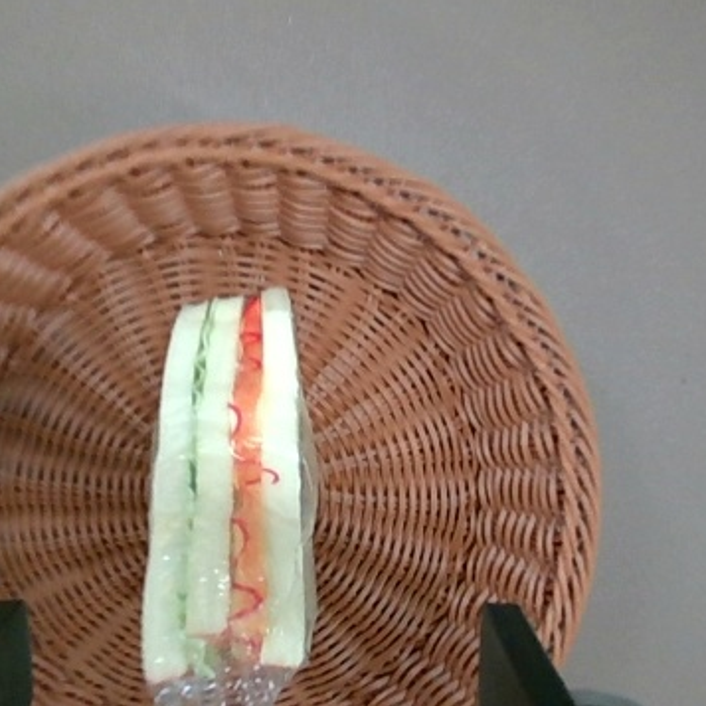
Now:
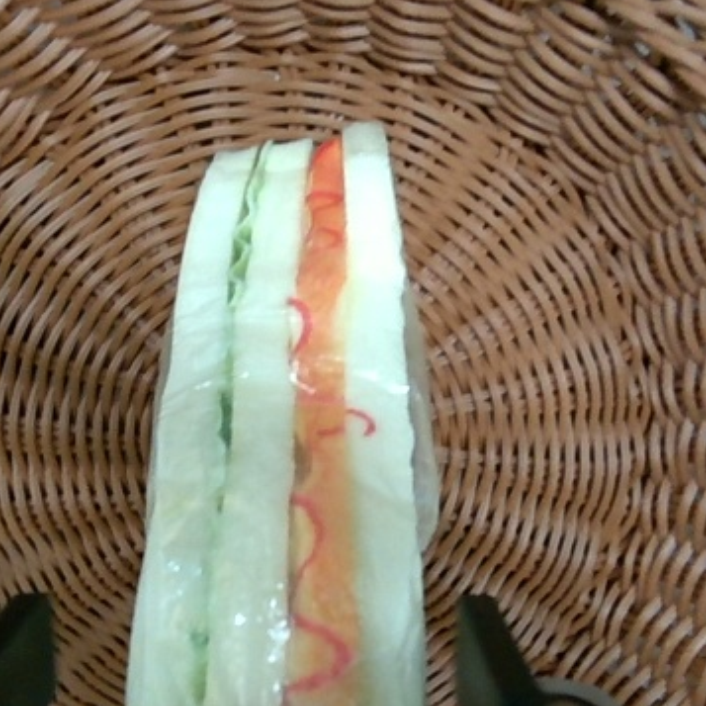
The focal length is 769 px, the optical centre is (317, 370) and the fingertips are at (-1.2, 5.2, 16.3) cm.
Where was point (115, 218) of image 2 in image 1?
[116, 347]
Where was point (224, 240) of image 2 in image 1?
[189, 366]
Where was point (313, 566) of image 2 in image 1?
[243, 555]
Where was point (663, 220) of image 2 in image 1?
[469, 340]
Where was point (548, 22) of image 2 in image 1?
[385, 228]
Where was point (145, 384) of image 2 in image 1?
[137, 456]
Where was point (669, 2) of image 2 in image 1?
[453, 222]
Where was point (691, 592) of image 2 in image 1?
[504, 582]
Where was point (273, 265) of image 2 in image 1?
[219, 383]
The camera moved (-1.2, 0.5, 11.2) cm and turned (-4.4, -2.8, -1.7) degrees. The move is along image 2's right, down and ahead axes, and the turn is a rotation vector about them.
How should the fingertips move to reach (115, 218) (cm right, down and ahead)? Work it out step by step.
In image 1: (116, 347)
Lens distortion: small
Corrected for the turn = (116, 347) rotated by (4.4, 2.8, 1.7) degrees = (156, 283)
Parallax in y = 283 - 218 = 65 px
Pixels from centre = 283 - 370 = -87 px
Depth = (focal length * move down - pixels from centre * move ahead) / parallax = (769 * 0.5 - (-87) * 11.2) / 65 = (384.5 - (-974.4)) / 65 = 1358.9 / 65 = 20.9 cm
Right of the camera = (x - centre x) * depth / focal length = (115 - 317) * 20.9 / 769 = -5.5 cm
Down from the camera = (y - centre y) * depth / focal length = (218 - 370) * 20.9 / 769 = -4.1 cm
From the fingertips = (right, down, depth) - fingertips = (-5.5, -4.1, 20.9) - (-1.2, 5.2, 16.3) = (-4.3, -9.3, 4.6) cm
Would closing now pinch that exact spot? no
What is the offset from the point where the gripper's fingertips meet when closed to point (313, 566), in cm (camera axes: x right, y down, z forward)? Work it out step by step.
In image 1: (243, 555)
Lens distortion: small
Corrected for the turn = (243, 555) rotated by (4.4, 2.8, 1.7) degrees = (277, 491)
Parallax in y = 491 - 566 = -75 px
Pixels from centre = 491 - 370 = 121 px
Depth = (focal length * move down - pixels from centre * move ahead) / parallax = (769 * 0.5 - 121 * 11.2) / (-75) = (384.5 - 1355.2) / (-75) = -970.7 / (-75) = 12.9 cm
Right of the camera = (x - centre x) * depth / focal length = (313 - 317) * 12.9 / 769 = -0.1 cm
Down from the camera = (y - centre y) * depth / focal length = (566 - 370) * 12.9 / 769 = 3.3 cm
From the fingertips = (right, down, depth) - fingertips = (-0.1, 3.3, 12.9) - (-1.2, 5.2, 16.3) = (1.1, -1.9, -3.4) cm
Would closing now pinch that exact spot? no
